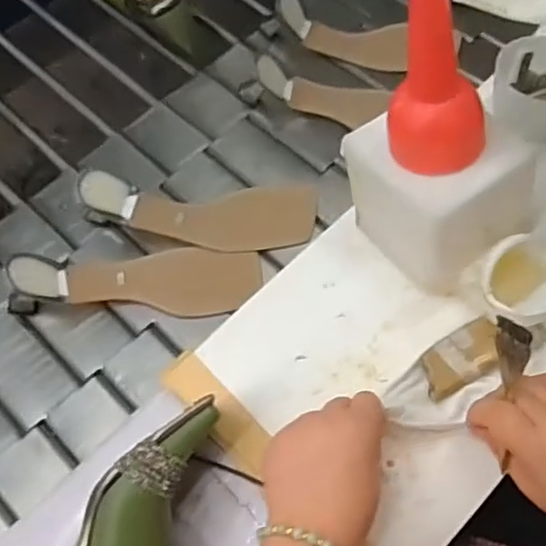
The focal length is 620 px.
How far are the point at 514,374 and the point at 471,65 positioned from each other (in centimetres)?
48.4

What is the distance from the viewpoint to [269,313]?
0.542m

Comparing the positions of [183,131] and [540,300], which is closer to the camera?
[540,300]

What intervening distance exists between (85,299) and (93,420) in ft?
0.389

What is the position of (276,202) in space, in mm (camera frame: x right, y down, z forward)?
(8, -74, 671)

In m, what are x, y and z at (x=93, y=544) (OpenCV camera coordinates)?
(-0.115, 0.181, 0.427)

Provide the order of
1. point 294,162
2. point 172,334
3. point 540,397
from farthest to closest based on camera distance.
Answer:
point 294,162, point 172,334, point 540,397

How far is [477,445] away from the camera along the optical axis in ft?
1.469

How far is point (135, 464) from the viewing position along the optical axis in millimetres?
421

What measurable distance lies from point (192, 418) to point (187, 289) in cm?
21.7

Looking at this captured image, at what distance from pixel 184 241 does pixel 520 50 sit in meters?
0.380

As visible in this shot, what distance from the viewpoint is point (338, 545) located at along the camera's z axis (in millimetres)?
368

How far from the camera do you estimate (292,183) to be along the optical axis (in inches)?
26.91

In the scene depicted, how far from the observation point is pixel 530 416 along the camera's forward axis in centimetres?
39.2

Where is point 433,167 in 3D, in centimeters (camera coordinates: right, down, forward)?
(11.8, -7.6, 43.7)

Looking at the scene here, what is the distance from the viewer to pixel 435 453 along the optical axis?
453mm

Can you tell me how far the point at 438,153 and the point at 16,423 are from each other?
444mm

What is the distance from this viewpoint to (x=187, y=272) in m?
0.647

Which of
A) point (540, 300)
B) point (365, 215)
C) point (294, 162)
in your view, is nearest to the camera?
point (540, 300)

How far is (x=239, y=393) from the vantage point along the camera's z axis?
0.512 meters

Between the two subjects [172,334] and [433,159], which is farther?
[172,334]

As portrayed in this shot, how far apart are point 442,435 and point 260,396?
151 mm

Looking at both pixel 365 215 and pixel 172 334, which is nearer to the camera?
pixel 365 215
